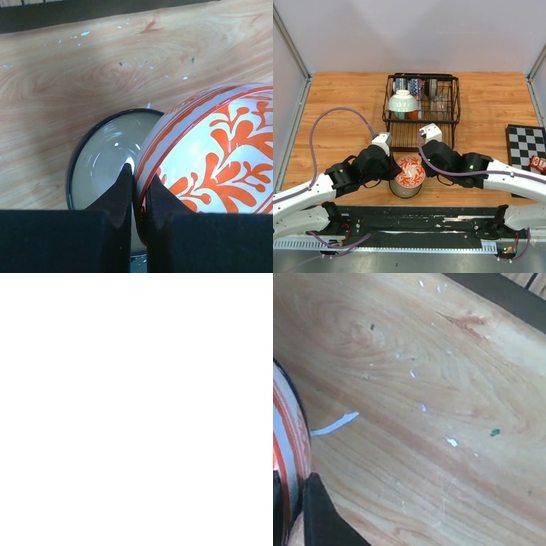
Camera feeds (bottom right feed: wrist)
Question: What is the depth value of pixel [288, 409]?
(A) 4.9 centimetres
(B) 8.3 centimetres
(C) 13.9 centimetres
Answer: C

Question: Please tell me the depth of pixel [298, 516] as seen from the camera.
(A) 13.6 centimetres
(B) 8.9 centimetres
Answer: A

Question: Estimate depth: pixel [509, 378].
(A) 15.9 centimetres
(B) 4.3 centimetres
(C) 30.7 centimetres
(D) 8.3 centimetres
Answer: C

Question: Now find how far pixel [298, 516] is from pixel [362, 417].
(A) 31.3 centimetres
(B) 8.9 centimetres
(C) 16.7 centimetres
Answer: C

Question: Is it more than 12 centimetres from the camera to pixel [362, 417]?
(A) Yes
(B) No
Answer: A

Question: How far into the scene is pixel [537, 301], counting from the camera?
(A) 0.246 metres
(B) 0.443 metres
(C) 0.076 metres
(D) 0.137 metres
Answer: A

